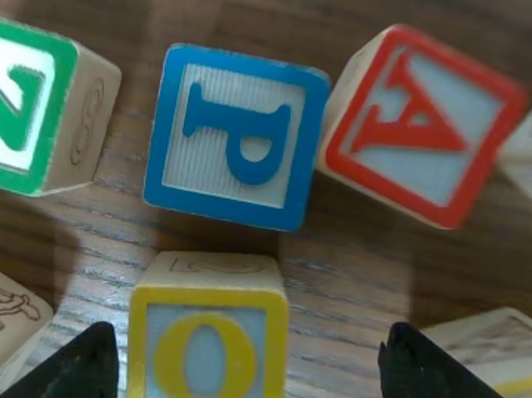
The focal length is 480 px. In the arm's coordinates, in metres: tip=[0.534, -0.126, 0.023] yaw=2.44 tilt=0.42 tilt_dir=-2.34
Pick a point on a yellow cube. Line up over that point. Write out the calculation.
Yellow cube: at (208, 323)
Going straight down, the gripper lands at: (241, 351)
Error right in the picture ≈ -0.007 m
Error up in the picture ≈ 0.006 m
Picture right, in the arm's axes = (cos(yaw), sin(yaw)) = (cos(2.44), sin(2.44)) = (-0.764, 0.645)
Picture up, in the arm's axes = (-sin(yaw), cos(yaw)) = (-0.645, -0.764)
Move = error right * picture right + error up * picture up = -0.007 * (-0.764, 0.645) + 0.006 * (-0.645, -0.764) = (0.001, -0.009) m
Goal = tip + move = (0.534, -0.126) + (0.001, -0.009) = (0.535, -0.135) m
Distance to move = sqrt(0.001^2 + (-0.009)^2) = 0.009 m
Lined up before moving (within 0.02 m)? 0.009 < 0.02, so yes
